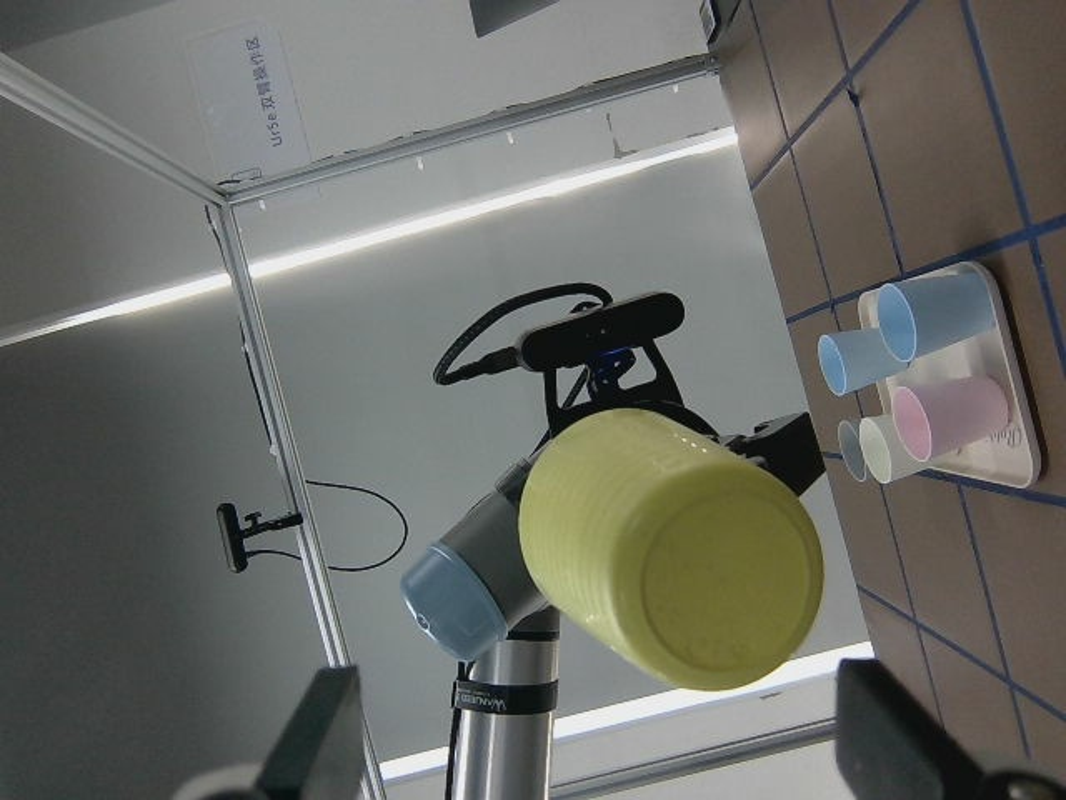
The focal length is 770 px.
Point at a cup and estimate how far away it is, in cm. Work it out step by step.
Pixel: (950, 415)
Edge pixels: (940, 384), (963, 445)
Size in pixels = √((963 - 940)² + (445 - 384)²) = 65 px
Physical size ≈ 6.1 cm
Depth = focal length · physical size / size in pixels = 770 · 6.1 / 65 = 72.3 cm
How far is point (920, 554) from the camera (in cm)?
104.1
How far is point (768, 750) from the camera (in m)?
1.455
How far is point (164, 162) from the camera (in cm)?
120.4
